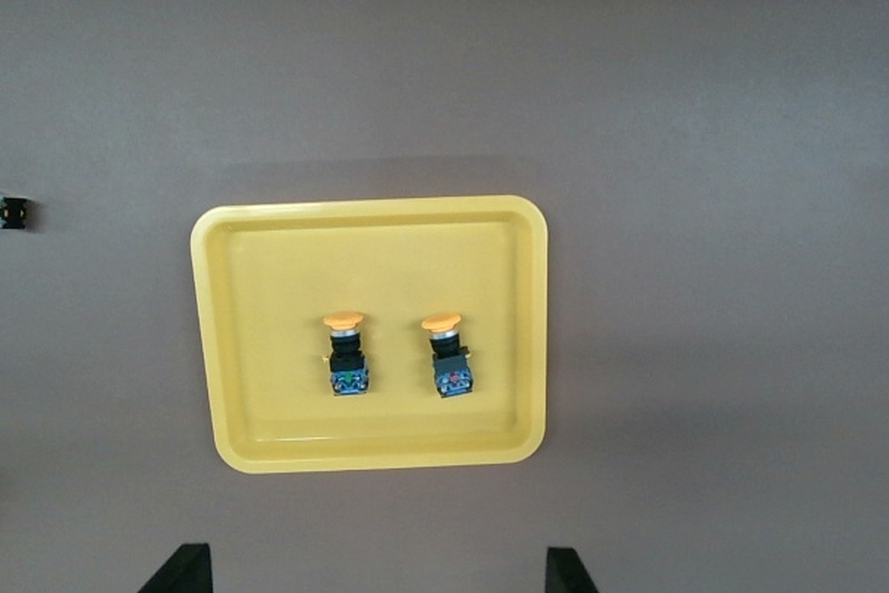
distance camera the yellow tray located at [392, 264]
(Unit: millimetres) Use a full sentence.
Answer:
Looking through the camera, the yellow tray located at [392, 264] is about 561 millimeters away.
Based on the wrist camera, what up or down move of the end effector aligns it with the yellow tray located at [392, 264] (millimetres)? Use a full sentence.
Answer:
In the tool frame, the up-or-down offset from the tool line to the yellow tray located at [392, 264] is 101 millimeters up.
